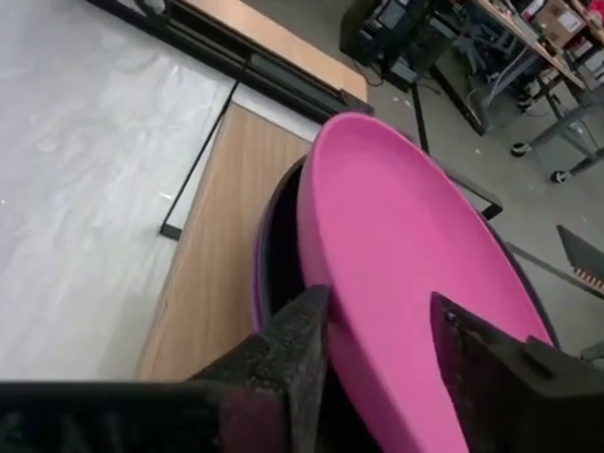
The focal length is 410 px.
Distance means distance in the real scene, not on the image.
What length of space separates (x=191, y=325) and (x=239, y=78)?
39.1cm

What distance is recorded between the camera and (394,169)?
0.235 m

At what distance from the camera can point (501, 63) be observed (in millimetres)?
3322

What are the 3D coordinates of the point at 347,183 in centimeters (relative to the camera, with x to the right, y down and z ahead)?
(2.3, -2.2, 20.2)

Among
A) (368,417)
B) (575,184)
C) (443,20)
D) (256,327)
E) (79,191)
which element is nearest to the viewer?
(368,417)

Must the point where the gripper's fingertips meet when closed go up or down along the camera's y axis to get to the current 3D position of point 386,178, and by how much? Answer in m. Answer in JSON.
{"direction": "up", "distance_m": 0.047}

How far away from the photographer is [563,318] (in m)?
2.211

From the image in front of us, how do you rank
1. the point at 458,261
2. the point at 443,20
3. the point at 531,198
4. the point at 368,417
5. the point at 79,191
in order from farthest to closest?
1. the point at 531,198
2. the point at 443,20
3. the point at 79,191
4. the point at 458,261
5. the point at 368,417

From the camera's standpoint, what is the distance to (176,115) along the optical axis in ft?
1.353

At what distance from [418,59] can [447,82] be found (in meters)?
0.610

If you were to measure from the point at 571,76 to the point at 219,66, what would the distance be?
309.9cm

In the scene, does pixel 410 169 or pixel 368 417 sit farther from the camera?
pixel 410 169

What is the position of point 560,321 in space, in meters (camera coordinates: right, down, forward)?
(1.468, 0.540, 2.178)

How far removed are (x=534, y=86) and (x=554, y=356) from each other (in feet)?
13.537

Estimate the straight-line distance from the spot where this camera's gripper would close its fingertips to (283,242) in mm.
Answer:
59

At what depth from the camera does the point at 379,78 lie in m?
2.575

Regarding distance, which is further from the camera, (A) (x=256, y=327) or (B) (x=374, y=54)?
(B) (x=374, y=54)

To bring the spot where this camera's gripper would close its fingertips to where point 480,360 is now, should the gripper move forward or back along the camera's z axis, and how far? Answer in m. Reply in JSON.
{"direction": "back", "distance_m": 0.036}

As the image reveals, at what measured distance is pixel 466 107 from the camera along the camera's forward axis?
9.935 ft

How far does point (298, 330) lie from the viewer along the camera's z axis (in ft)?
0.252

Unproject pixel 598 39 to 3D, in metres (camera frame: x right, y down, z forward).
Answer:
(2.167, -1.369, 2.786)

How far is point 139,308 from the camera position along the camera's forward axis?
29.8 centimetres

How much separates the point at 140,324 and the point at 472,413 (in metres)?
0.262

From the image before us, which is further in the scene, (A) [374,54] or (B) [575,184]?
(B) [575,184]

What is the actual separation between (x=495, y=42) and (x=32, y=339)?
379.9 centimetres

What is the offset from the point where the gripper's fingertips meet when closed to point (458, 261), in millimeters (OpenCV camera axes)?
(71, 1, 119)

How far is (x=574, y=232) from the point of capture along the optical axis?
2951mm
